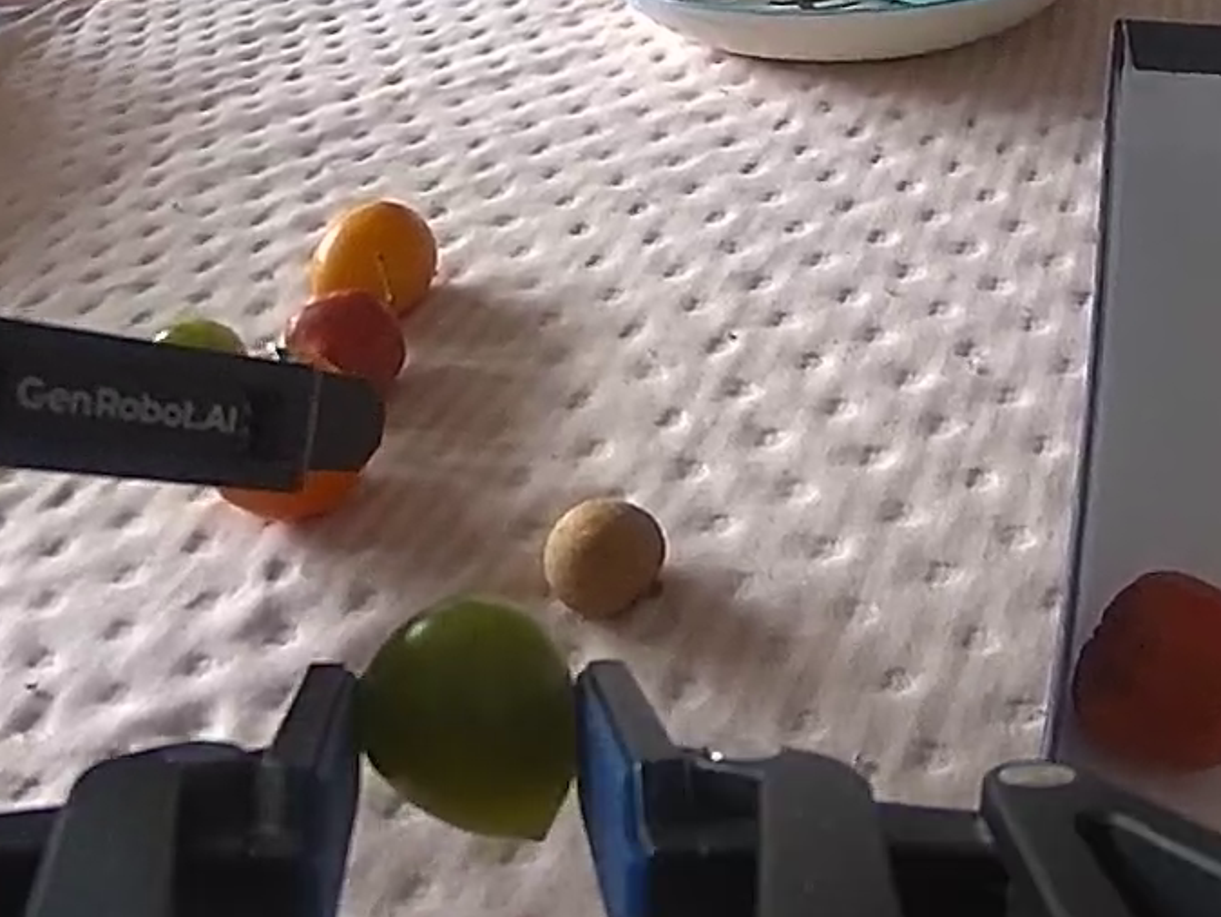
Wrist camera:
> From the camera's angle, does the red fruit @ (1172, 671) head right if it's pushed at the small brown fruit @ (605, 559)?
no
> If a vertical line swept across the image from left to right, which would it hit last: the red fruit @ (1172, 671) or the small brown fruit @ (605, 559)?
the red fruit
